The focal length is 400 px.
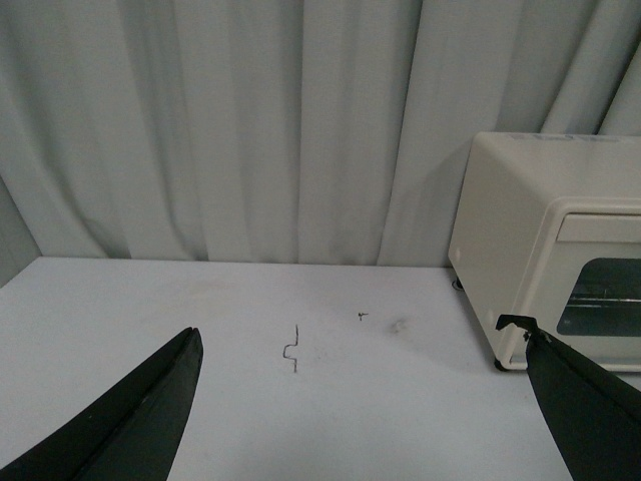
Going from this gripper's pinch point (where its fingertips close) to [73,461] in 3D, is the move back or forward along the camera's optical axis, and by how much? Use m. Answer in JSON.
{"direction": "back", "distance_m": 0.042}

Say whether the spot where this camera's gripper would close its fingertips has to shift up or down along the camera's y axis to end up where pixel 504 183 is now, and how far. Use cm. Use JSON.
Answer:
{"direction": "up", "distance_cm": 8.4}

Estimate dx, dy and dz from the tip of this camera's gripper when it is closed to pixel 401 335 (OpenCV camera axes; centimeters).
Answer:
(8.7, 8.4, 37.3)

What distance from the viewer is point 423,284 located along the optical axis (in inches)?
22.07

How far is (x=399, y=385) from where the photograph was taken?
1.346ft

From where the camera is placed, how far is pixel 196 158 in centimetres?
49.9

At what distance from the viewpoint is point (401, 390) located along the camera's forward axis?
15.96 inches

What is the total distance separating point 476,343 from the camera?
1.516 feet

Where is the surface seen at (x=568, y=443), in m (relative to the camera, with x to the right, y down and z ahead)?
(0.054, 0.042, 0.085)

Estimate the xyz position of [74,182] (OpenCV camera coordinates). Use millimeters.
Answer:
(-330, -85, 534)

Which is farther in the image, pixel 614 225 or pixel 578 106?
pixel 578 106

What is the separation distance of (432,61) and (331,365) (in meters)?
0.35

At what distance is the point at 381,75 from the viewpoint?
0.44 metres

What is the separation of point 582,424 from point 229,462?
32.3 centimetres

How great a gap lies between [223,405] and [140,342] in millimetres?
141

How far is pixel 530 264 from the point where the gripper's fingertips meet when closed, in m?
0.30

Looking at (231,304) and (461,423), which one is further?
(231,304)

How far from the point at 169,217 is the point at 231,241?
0.09 metres

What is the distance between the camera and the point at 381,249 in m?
0.57

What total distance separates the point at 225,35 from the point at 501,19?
290 mm

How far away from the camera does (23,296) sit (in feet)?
1.72

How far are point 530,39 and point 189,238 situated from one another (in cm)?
49.6

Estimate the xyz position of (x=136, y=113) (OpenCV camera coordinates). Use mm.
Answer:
(-216, -156, 467)

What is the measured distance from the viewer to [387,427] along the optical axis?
1.209ft
